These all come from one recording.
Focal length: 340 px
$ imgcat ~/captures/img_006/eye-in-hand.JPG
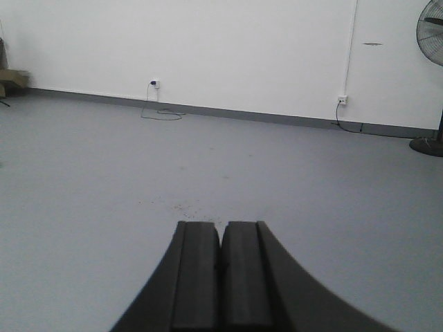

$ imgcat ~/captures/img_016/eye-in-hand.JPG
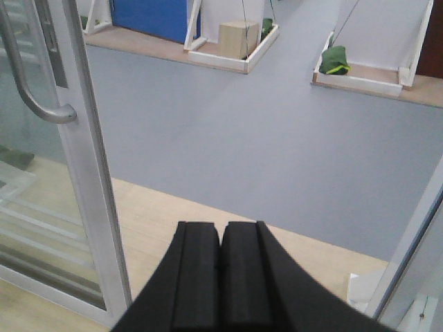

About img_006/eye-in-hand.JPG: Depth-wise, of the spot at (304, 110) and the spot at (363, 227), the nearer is the spot at (363, 227).
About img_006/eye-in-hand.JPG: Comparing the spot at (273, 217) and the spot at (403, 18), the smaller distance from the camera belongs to the spot at (273, 217).
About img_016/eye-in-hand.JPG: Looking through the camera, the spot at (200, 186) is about 1.63 metres away.
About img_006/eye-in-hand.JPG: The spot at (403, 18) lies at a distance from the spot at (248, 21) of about 1.34 metres.
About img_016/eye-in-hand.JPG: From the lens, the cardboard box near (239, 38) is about 2.74 metres away.
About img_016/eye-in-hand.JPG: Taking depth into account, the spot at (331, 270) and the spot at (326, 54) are 1.96 metres apart.
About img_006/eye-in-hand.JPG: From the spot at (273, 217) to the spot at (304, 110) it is 1.87 metres.
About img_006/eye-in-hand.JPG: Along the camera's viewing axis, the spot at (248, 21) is 3.34 metres out.
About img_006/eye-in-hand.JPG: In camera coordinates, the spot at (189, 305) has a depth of 0.10 metres.
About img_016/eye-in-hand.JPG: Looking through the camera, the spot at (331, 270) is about 1.26 metres away.
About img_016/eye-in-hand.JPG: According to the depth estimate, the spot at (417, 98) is 2.54 metres from the camera.
